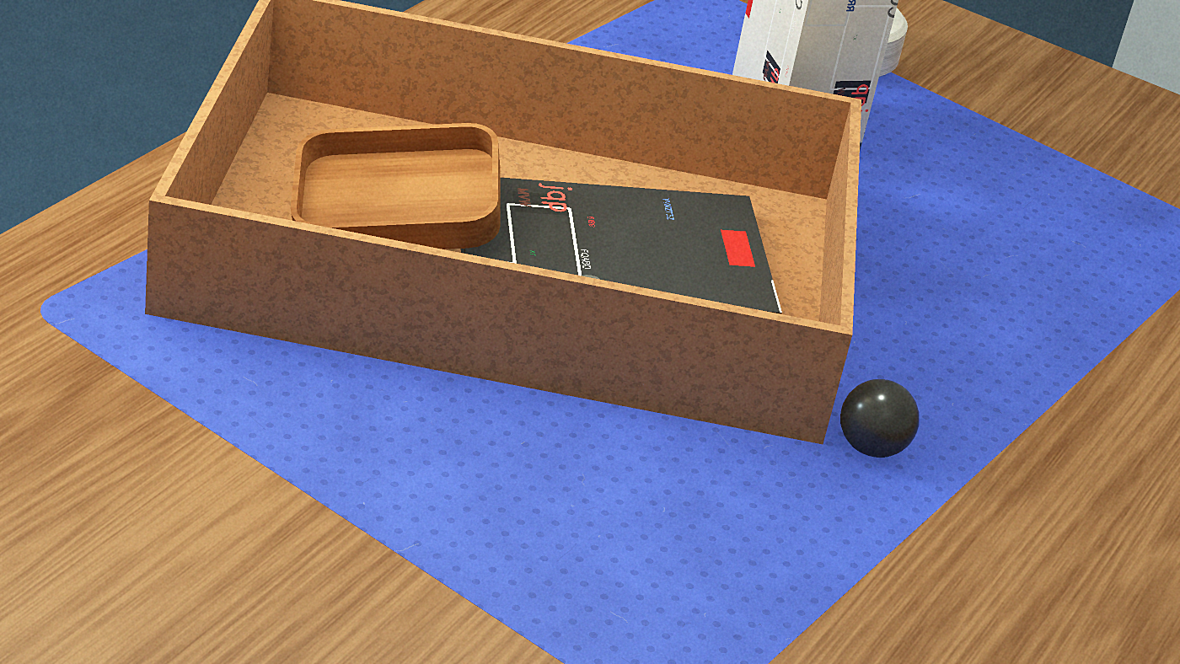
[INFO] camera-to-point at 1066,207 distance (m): 1.45
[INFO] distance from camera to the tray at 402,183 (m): 1.31
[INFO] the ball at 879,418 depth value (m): 1.17
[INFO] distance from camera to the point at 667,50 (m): 1.55
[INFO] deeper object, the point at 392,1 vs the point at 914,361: point at 392,1
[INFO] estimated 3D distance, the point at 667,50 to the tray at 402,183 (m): 0.31
